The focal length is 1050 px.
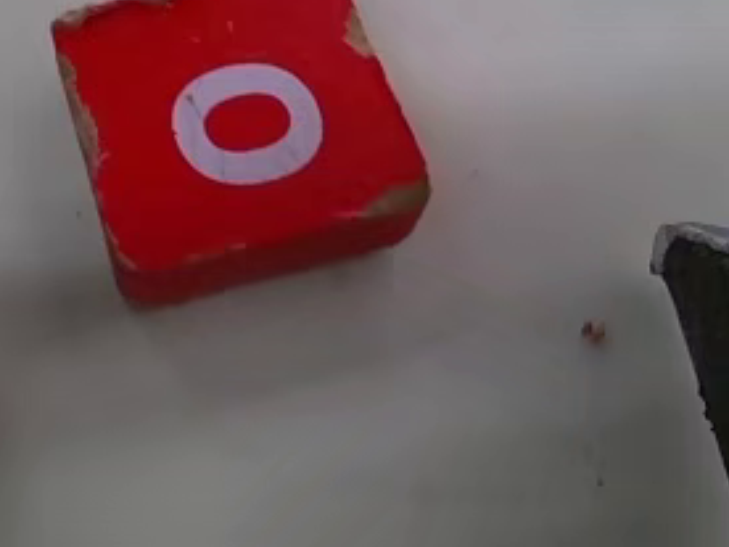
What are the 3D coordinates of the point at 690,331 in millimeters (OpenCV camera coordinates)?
(29, 5, 98)

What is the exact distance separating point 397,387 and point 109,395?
0.029 meters

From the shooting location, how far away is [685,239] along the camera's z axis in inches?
3.89

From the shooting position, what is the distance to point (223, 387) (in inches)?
4.12

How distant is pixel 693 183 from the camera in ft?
0.396

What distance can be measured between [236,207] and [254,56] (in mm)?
17

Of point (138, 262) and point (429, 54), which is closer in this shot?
point (138, 262)

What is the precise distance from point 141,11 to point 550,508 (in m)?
0.063

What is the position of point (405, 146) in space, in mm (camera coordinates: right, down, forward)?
(4, -12, 102)

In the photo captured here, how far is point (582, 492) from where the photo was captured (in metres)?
0.104

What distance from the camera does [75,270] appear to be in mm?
107

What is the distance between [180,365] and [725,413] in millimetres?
50

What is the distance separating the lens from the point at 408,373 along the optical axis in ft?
0.355

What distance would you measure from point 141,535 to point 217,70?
0.150 ft

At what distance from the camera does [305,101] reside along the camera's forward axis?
0.103 meters

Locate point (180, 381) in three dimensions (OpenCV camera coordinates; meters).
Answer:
(-0.018, 0.011, 0.104)

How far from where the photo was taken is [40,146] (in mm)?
111

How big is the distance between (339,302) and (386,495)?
0.020m

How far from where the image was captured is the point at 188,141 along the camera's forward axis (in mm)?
99
